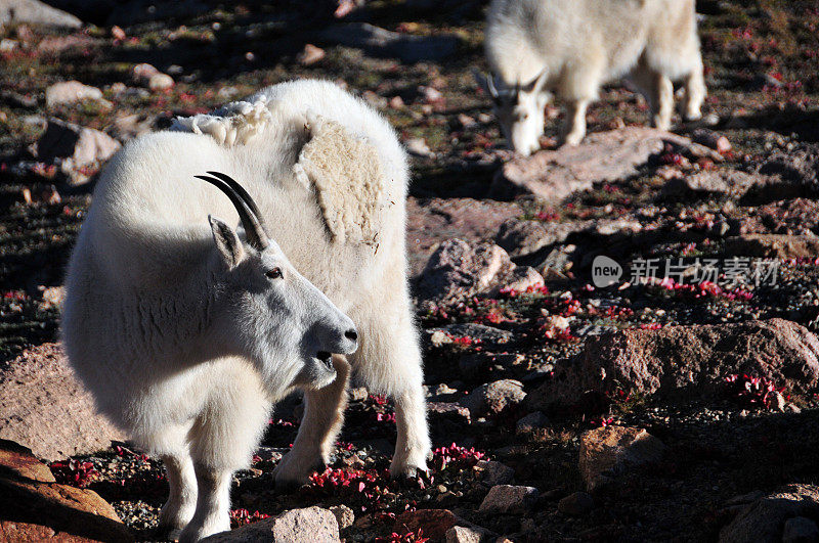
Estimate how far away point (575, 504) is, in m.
8.148
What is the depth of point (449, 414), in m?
11.641
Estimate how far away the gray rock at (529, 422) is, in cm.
1060.2
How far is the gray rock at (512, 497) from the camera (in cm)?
860.2
